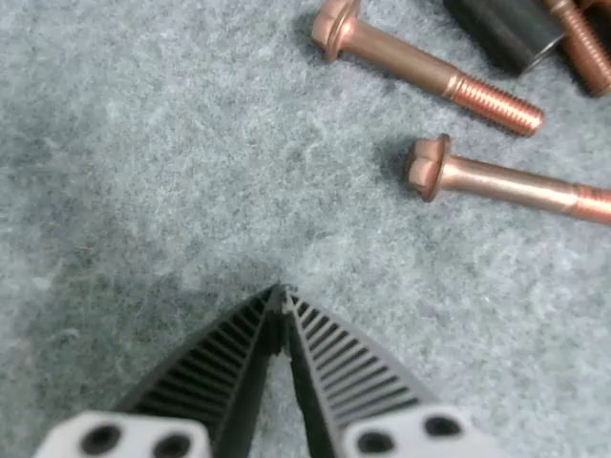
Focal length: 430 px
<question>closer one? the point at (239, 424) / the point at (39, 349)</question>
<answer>The point at (239, 424).</answer>
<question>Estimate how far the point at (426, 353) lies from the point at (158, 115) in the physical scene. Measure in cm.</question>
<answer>11.6 cm.</answer>
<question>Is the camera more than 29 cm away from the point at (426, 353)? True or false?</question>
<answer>False.</answer>
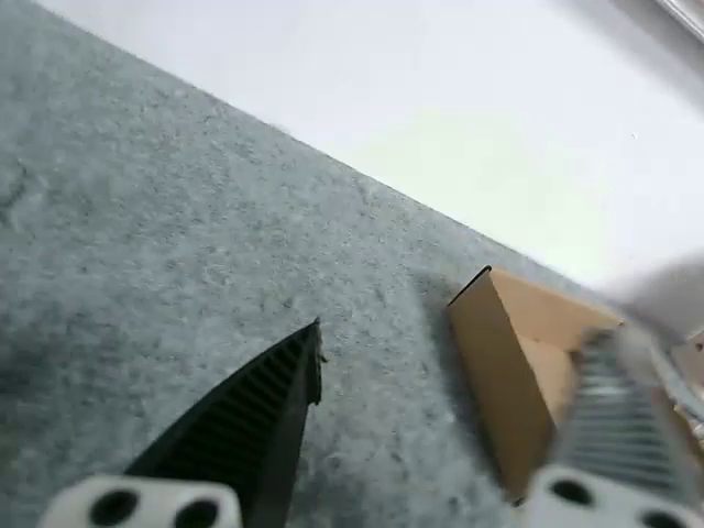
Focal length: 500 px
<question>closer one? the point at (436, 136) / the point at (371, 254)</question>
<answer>The point at (371, 254).</answer>
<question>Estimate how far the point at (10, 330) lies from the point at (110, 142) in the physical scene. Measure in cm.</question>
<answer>15.4 cm.</answer>
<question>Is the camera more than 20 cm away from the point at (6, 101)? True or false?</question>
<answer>True.</answer>
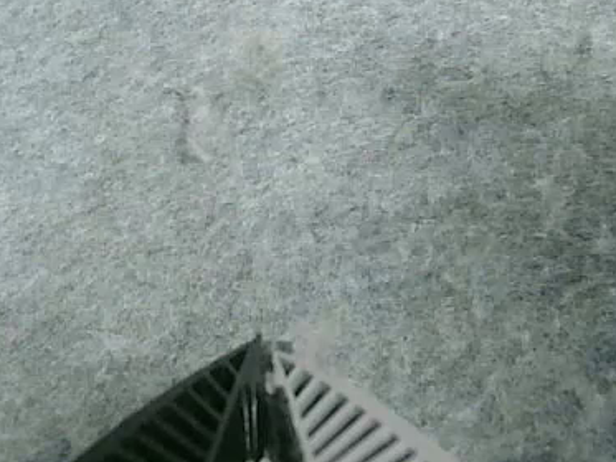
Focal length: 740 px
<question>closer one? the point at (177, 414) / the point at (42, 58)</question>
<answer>The point at (177, 414).</answer>
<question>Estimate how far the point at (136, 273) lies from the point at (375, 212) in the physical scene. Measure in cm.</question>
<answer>8.3 cm.</answer>
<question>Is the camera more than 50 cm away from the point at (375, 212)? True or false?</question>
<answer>False.</answer>
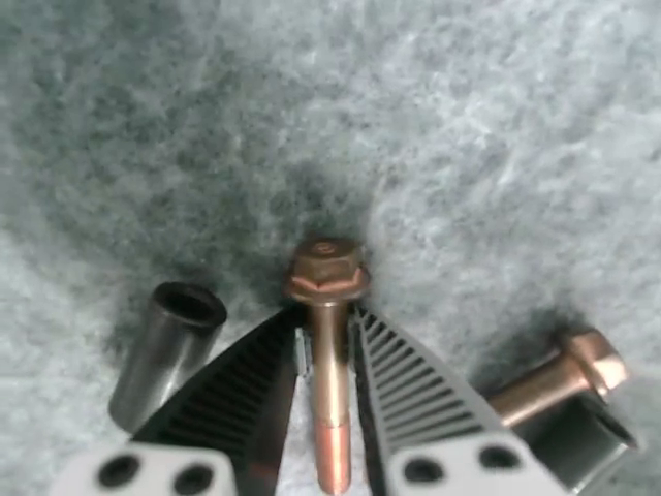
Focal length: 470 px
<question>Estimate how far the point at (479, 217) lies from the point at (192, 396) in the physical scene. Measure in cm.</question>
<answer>7.6 cm.</answer>
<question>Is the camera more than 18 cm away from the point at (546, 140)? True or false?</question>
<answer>False.</answer>
